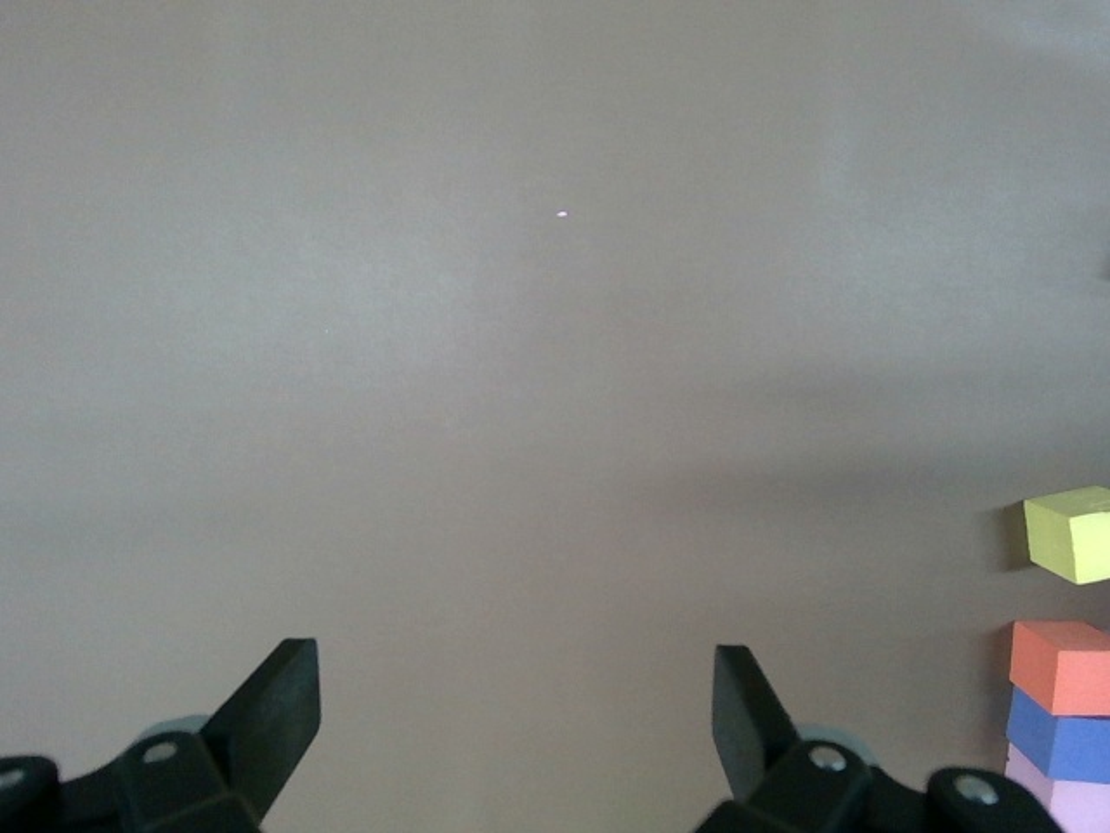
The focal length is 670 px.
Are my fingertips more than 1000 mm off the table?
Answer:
nope
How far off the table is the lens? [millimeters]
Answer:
604 mm
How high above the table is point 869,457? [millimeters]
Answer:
0 mm
